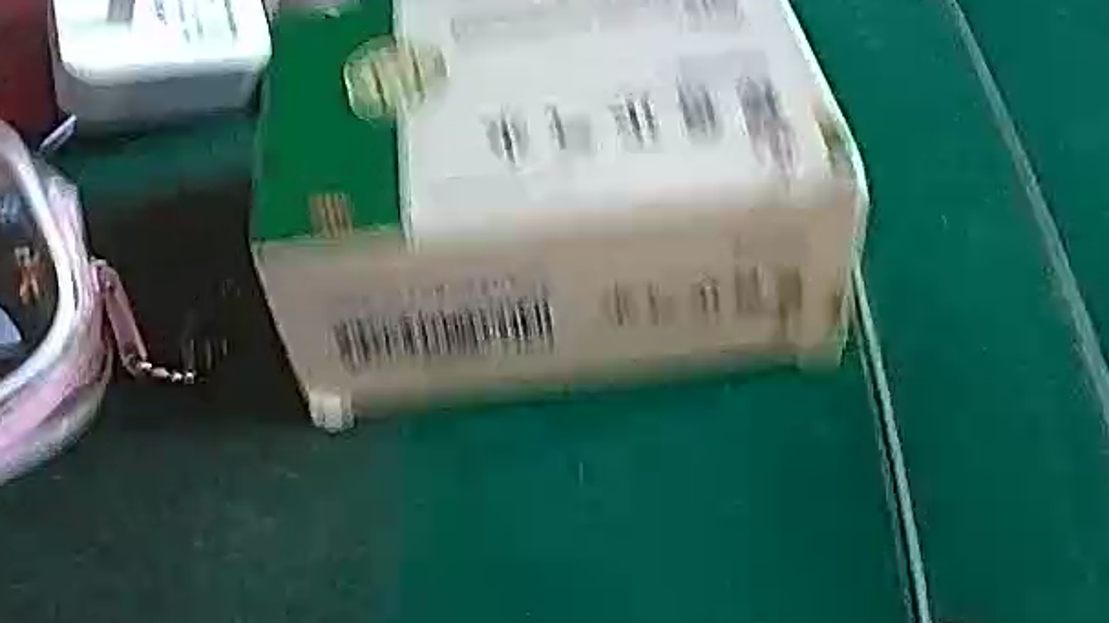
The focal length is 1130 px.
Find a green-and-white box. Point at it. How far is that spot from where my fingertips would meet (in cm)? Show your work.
Where the fingertips would meet: at (449, 609), depth: about 12.9 cm
Green-and-white box: at (594, 165), depth: about 18.1 cm
Forward = object depth - fingertip depth = 18.1 - 12.9 = 5.2 cm
Right of the fingertips: about 2.4 cm
Down from the fingertips: about -5.8 cm
Straight-line distance = sqrt(forward^2 + right^2 + down^2) = sqrt(5.2^2 + 2.4^2 + (-5.8)^2) = 8.2 cm
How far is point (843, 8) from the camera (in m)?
0.266
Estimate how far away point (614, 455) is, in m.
0.196
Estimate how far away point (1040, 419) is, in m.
0.186
